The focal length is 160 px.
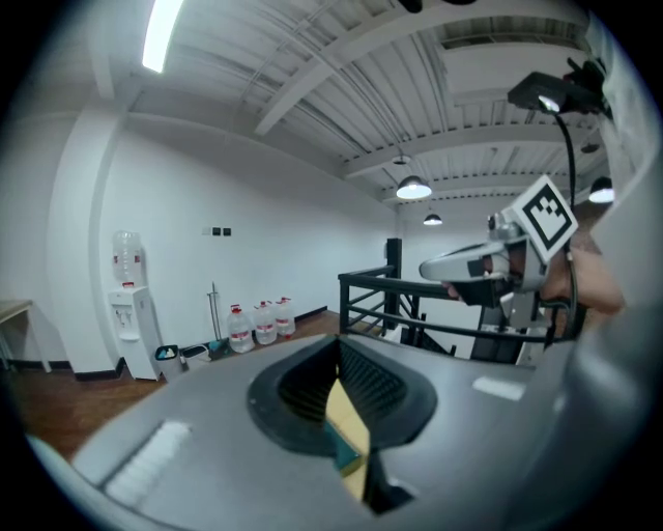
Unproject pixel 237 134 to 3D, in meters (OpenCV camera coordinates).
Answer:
(-1.076, -1.514, 1.336)

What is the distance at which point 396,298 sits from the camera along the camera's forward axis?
70.00 inches

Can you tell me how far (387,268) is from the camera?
1.610 m

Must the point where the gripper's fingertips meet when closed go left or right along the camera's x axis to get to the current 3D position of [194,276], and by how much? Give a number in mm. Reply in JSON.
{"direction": "left", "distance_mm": 1373}

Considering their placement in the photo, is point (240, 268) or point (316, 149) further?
point (316, 149)

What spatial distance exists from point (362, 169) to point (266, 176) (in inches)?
65.96

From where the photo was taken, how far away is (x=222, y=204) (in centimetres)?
142.7

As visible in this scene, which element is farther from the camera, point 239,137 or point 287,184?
point 287,184

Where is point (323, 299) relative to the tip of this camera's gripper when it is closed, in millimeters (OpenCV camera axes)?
(-127, 570, 2624)

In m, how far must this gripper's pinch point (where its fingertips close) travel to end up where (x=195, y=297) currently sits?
1.831

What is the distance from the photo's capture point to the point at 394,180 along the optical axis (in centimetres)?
353.2

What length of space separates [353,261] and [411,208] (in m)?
3.840

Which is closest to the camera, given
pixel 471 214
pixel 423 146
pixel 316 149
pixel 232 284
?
pixel 232 284

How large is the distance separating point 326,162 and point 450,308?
524.5cm

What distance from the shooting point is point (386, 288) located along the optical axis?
2.800 feet

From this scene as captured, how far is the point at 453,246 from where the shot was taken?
4.442 m

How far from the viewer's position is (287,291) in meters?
2.152

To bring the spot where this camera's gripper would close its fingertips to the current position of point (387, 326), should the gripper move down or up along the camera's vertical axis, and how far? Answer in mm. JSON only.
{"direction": "down", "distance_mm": 713}

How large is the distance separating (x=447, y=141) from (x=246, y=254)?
10.130 feet

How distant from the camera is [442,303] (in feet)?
14.013

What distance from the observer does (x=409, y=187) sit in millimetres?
1759

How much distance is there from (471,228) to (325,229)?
4.922 metres

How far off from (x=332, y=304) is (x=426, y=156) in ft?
9.903

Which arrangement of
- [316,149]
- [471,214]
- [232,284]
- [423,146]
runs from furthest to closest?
[471,214]
[316,149]
[423,146]
[232,284]

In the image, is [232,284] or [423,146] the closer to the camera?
[232,284]

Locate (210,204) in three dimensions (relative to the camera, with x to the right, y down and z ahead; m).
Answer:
(-1.249, -0.623, 1.337)

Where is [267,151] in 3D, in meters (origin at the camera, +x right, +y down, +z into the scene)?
(-0.827, -1.489, 1.718)
